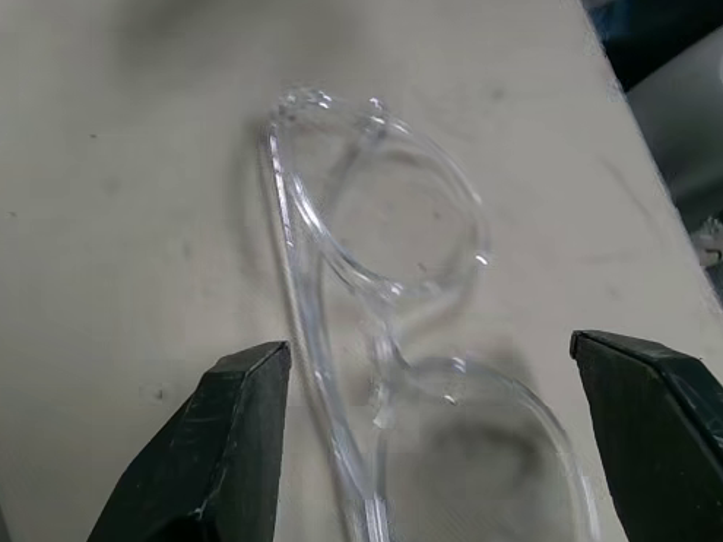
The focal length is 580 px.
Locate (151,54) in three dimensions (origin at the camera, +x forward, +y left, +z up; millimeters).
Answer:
(144, 52, 53)

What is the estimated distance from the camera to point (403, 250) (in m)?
0.127

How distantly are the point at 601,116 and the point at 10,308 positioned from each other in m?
0.141

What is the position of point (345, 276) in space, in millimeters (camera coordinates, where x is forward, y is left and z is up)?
(124, 3, -1)

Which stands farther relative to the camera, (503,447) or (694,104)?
(694,104)

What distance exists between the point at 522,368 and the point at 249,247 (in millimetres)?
63

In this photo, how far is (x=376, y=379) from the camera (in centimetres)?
11.6

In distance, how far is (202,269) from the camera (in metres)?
0.123

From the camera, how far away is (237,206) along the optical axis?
5.07 inches

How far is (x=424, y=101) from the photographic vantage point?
0.142 metres

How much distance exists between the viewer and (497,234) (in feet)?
0.425

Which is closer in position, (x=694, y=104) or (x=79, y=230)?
(x=79, y=230)

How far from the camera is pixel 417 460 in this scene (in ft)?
0.361

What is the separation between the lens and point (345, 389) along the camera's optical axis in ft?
0.376

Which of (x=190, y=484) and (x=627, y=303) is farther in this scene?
(x=627, y=303)

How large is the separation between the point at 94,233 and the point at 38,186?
1.8cm

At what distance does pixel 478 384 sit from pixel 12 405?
0.091 metres
